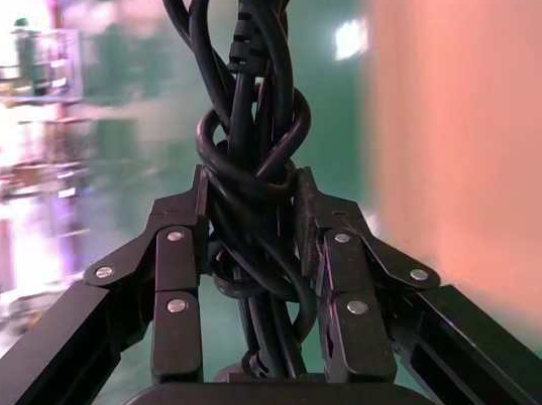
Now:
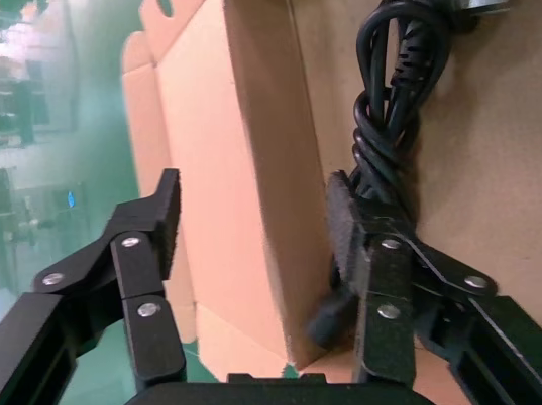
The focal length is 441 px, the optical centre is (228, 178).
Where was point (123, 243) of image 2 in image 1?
on the gripper
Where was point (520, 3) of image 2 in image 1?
out of view
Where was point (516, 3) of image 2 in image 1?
out of view
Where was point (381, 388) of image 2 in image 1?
on the gripper
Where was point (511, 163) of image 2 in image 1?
out of view
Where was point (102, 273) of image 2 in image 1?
on the gripper
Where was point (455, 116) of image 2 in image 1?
out of view
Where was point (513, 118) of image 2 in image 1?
out of view
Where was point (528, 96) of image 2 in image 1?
out of view
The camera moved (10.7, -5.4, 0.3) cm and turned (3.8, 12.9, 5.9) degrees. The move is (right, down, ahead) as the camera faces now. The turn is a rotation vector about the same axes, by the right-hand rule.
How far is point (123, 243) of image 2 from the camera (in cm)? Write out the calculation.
In image 1: it moves with the camera, so can't triangulate
Depth ~ 11.7 cm
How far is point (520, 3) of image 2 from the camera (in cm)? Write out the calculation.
In image 1: out of view, so can't triangulate
Depth ~ 18.5 cm
